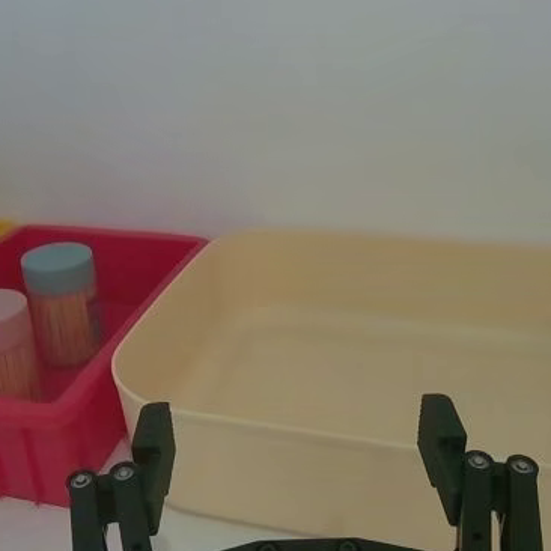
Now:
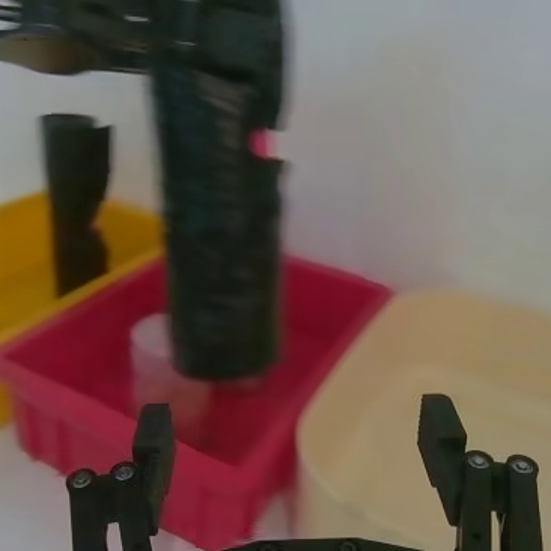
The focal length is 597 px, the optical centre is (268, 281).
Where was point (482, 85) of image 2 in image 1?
[242, 35]
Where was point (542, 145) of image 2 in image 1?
[305, 81]
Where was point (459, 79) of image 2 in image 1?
[222, 33]
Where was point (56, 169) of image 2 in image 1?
out of view
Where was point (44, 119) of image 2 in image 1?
out of view
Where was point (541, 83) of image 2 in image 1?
[290, 25]
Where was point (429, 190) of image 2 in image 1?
[221, 141]
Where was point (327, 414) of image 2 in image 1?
[149, 351]
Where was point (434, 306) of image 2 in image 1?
[249, 247]
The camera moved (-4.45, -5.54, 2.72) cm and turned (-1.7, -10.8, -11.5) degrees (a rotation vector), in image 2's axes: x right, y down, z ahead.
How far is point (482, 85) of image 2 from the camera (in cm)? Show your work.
Match in image 1: (242, 35)
Lens distortion: small
With the camera's turn undone = (242, 35) rotated by (1.7, 10.8, 11.5) degrees = (408, 21)
Parallax in x = 408 - 482 = -74 px
Pixels from centre = 408 - 268 = 140 px
Depth = (focal length * move right - pixels from centre * move ahead) / parallax = (597 * (-4.45) - 140 * 2.72) / (-74) = (-2656.65 - 380.8) / (-74) = -3037.45 / (-74) = 41.0 cm
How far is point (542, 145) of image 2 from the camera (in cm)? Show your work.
Match in image 1: (305, 81)
Lens distortion: small
With the camera's turn undone = (305, 81) rotated by (1.7, 10.8, 11.5) degrees = (464, 77)
Parallax in x = 464 - 542 = -78 px
Pixels from centre = 464 - 268 = 196 px
Depth = (focal length * move right - pixels from centre * move ahead) / parallax = (597 * (-4.45) - 196 * 2.72) / (-78) = (-2656.65 - 533.12) / (-78) = -3189.77 / (-78) = 40.9 cm
